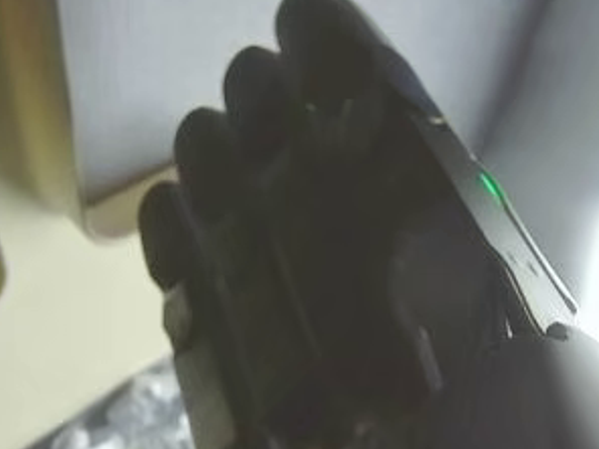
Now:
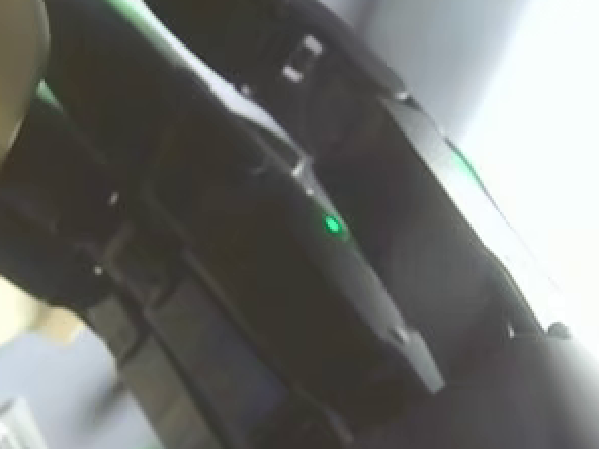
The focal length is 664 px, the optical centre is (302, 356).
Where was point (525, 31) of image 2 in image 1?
out of view
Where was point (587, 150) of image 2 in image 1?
out of view
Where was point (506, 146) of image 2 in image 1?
out of view
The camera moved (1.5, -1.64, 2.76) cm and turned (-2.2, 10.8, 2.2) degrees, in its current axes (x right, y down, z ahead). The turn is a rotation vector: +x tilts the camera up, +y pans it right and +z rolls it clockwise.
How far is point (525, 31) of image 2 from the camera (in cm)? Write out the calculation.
In image 1: out of view, so can't triangulate
Depth by eye: about 32.5 cm
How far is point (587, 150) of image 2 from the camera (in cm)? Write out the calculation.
In image 1: out of view, so can't triangulate
Depth by eye: about 35.1 cm
